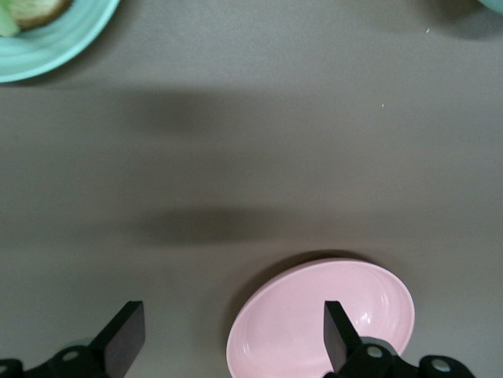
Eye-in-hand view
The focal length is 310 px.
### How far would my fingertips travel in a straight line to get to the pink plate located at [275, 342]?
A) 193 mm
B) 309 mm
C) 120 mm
A) 193 mm

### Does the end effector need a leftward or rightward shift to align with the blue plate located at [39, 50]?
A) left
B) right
A) left

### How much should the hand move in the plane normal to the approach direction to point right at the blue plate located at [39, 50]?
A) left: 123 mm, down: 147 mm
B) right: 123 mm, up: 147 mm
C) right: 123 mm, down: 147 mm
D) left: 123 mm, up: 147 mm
D) left: 123 mm, up: 147 mm

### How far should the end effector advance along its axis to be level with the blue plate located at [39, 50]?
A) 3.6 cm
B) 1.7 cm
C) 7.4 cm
A) 3.6 cm

